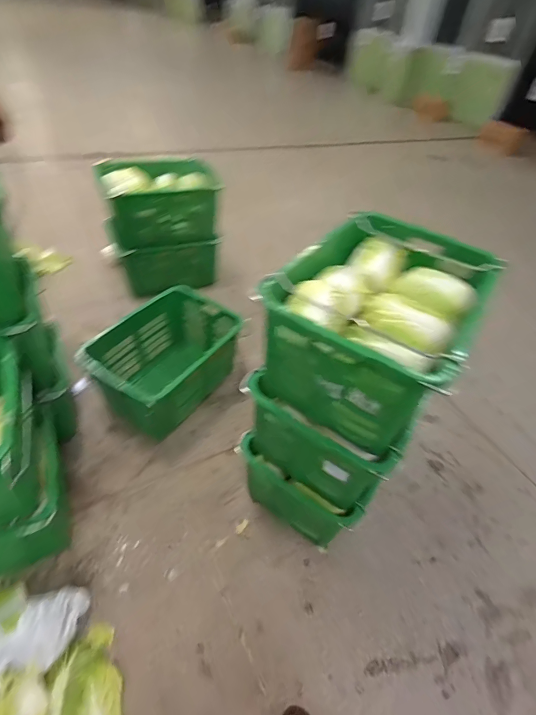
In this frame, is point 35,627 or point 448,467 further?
point 448,467

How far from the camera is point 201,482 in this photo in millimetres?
1593

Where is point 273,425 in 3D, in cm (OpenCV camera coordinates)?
(1.6, 20.4, 111.1)

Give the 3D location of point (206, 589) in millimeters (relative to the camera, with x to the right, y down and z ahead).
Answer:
(-216, 811, 1298)

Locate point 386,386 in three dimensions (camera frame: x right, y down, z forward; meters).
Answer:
(0.249, 0.060, 0.777)

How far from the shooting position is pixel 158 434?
166.4 centimetres

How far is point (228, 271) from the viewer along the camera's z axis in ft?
8.595

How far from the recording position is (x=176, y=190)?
81.93 inches

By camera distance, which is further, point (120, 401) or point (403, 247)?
point (120, 401)

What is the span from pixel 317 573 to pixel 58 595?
84.9cm

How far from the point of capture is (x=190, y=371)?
5.136 feet

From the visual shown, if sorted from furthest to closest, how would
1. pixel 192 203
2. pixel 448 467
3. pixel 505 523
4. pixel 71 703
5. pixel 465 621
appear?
pixel 192 203 → pixel 448 467 → pixel 505 523 → pixel 465 621 → pixel 71 703

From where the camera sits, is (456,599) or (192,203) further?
(192,203)

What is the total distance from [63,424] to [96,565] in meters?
0.628

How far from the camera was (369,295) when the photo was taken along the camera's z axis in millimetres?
1061

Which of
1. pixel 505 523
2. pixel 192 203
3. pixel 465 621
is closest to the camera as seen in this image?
pixel 465 621

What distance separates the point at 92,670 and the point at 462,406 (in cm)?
181.5

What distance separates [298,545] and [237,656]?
15.65 inches

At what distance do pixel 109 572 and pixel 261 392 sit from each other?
2.865 feet

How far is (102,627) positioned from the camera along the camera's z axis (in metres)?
1.161

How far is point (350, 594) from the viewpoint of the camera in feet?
4.210

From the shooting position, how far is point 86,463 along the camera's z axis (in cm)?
157.0

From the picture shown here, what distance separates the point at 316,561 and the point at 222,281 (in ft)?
6.118
